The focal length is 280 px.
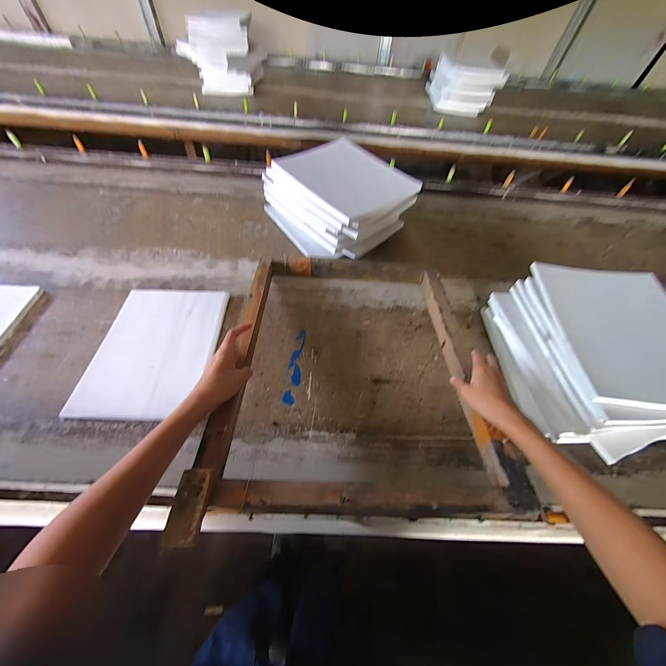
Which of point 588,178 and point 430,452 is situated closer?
point 430,452

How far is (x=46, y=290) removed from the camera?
0.59m

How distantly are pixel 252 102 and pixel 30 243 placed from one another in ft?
3.36

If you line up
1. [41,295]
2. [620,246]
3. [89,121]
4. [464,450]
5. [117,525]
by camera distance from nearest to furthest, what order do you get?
[117,525], [464,450], [41,295], [620,246], [89,121]

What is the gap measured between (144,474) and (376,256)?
0.64m

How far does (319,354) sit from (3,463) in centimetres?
49.9

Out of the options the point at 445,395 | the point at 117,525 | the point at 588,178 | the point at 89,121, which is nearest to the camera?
the point at 117,525

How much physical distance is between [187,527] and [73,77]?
211.9cm

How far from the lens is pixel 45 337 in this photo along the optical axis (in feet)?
1.73

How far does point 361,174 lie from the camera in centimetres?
63.7

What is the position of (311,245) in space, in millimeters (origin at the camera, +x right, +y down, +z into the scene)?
(-52, -213, 678)

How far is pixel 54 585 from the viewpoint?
0.781 feet

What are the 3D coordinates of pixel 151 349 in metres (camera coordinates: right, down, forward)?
(-0.334, 0.031, 0.515)

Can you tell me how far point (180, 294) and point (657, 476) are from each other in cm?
91.9

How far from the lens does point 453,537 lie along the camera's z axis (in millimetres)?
397

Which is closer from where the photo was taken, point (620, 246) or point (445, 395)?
point (445, 395)

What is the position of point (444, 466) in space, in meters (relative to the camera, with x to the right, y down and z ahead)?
(0.178, 0.213, 0.445)

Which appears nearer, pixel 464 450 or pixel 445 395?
pixel 464 450

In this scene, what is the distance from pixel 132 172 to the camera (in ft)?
2.79

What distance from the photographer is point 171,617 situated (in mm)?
909

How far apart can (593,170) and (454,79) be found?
2.347 feet

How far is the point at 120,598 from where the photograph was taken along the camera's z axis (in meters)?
0.88

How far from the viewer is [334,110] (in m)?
1.25
